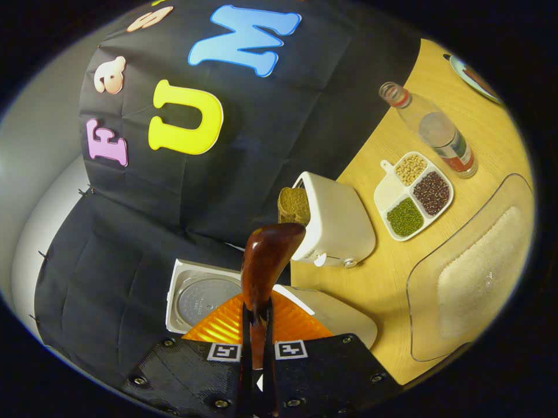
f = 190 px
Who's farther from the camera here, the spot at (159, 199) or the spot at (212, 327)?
The spot at (159, 199).
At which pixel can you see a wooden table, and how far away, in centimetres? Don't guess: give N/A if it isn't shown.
(375, 279), 34 cm
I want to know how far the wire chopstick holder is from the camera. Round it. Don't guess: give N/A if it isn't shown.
N/A
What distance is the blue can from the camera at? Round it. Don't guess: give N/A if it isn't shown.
N/A
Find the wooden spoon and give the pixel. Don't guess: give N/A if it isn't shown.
(268, 258)
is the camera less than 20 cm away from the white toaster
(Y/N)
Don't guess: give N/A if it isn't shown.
N.
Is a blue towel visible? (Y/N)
N.
